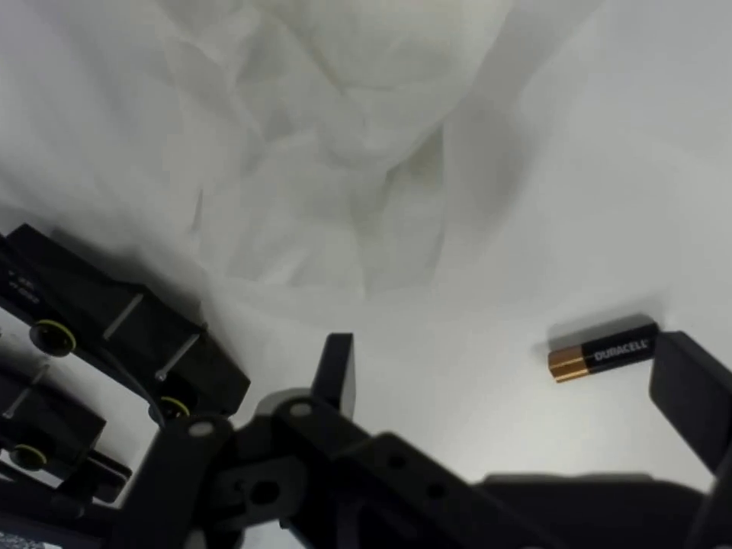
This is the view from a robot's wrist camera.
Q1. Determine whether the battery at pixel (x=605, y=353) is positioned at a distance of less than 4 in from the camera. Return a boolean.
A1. false

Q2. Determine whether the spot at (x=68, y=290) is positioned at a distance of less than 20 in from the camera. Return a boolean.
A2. true

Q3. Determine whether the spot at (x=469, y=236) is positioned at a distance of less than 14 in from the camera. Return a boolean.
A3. true

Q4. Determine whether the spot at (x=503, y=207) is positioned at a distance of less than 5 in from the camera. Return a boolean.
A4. false

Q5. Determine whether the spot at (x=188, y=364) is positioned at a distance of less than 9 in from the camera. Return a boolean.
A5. false

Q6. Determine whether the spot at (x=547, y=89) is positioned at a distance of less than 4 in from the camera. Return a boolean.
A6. false

